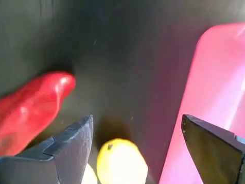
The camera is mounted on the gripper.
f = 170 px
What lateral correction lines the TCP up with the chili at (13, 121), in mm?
Left: 89 millimeters.
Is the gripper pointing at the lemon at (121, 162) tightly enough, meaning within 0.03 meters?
No.
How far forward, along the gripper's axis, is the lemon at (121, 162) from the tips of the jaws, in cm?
Approximately 3.1 centimeters.
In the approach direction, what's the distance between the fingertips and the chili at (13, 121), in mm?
Approximately 7 millimeters.
